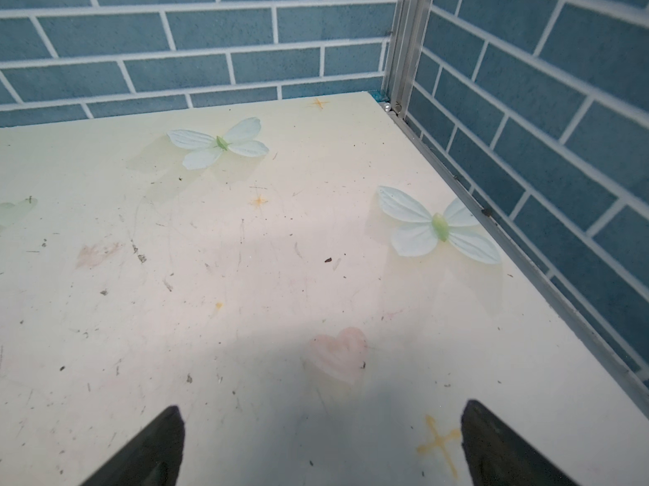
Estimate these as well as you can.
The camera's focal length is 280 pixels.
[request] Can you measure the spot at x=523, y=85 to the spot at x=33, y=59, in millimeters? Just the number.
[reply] 515
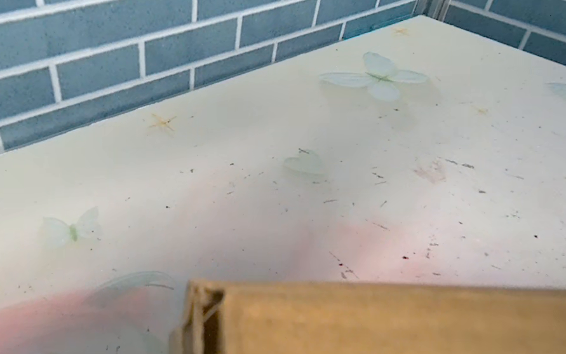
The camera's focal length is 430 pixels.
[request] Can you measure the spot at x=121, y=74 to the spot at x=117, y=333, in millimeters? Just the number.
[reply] 275
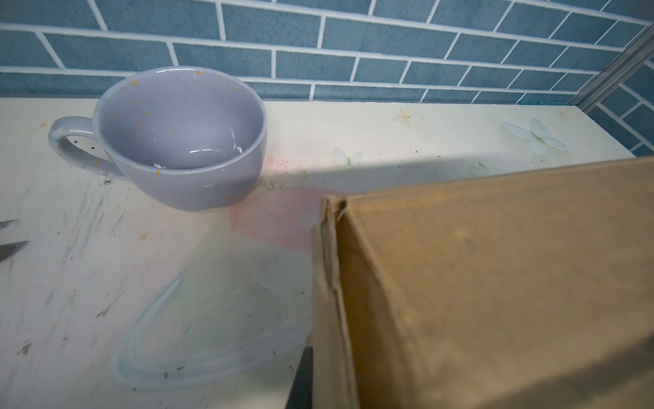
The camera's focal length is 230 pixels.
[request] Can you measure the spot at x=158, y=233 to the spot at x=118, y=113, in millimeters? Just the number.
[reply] 93
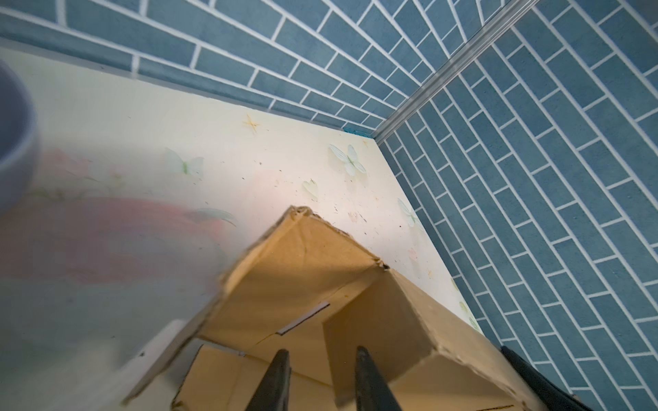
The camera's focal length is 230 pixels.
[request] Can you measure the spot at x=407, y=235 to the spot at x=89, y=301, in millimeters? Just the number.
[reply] 562
